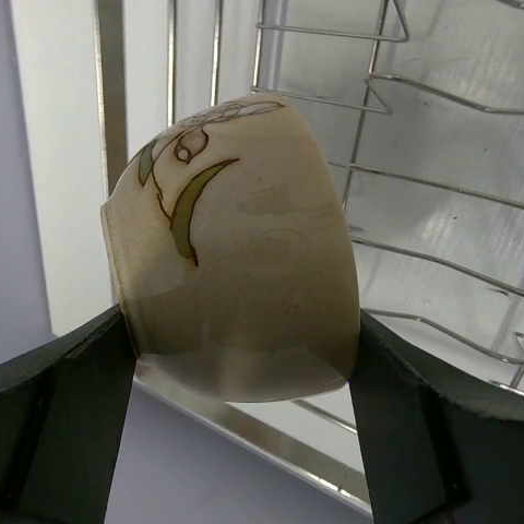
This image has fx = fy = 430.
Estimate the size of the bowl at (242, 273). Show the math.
True size ≈ 8.9 cm
Opposite edges: (196, 113), (264, 401)
Size in the image = √((264 − 196)² + (401 − 113)²) = 296 px
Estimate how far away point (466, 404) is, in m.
0.067
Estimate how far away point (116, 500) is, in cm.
37.0
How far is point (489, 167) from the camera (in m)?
0.214
